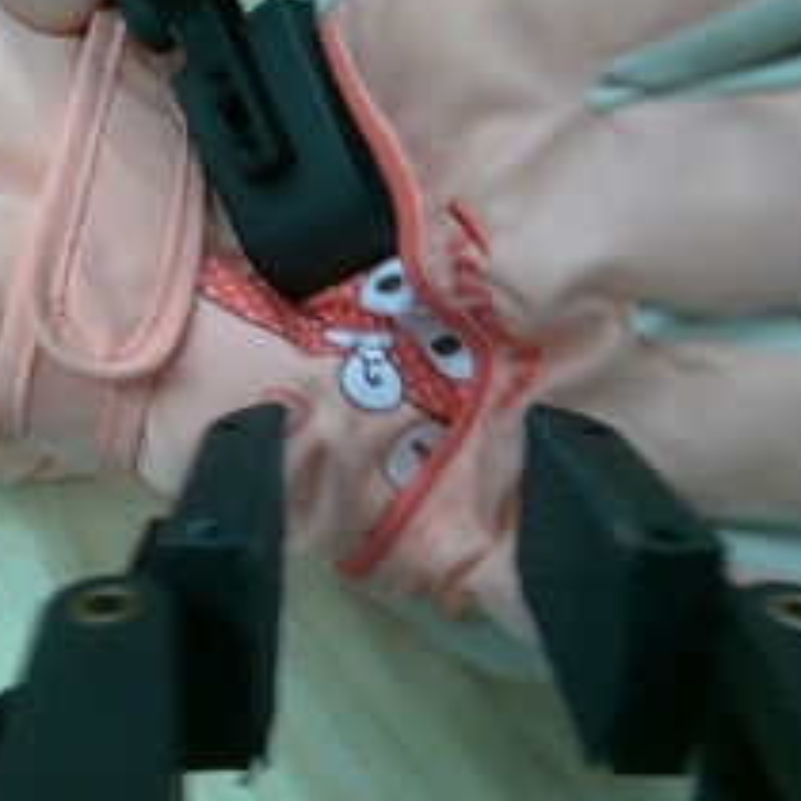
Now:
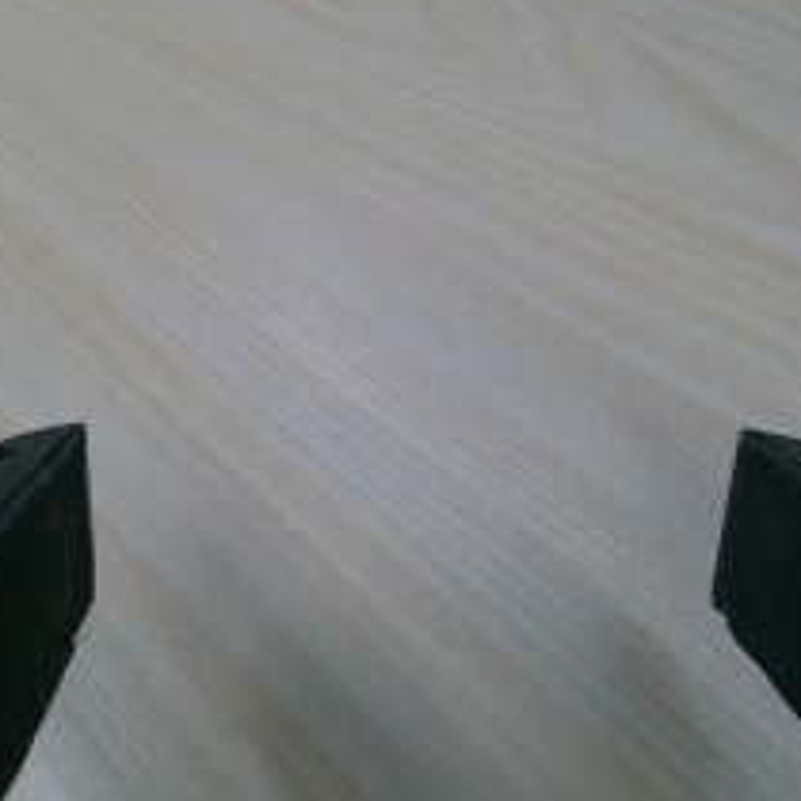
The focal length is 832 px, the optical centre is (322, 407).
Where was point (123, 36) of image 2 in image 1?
hidden
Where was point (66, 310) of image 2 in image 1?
hidden
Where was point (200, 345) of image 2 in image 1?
hidden
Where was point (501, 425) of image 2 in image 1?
hidden
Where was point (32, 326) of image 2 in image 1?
hidden
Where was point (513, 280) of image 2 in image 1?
hidden
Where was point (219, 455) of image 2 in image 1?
hidden
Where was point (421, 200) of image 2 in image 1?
hidden
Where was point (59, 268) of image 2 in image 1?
hidden
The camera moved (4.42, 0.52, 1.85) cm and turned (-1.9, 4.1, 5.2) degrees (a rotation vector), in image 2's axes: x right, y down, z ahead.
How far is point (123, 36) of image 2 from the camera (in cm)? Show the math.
In image 1: hidden, so can't triangulate
Depth ≈ 20.8 cm
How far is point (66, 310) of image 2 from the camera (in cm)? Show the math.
In image 1: hidden, so can't triangulate
Depth ≈ 16.4 cm
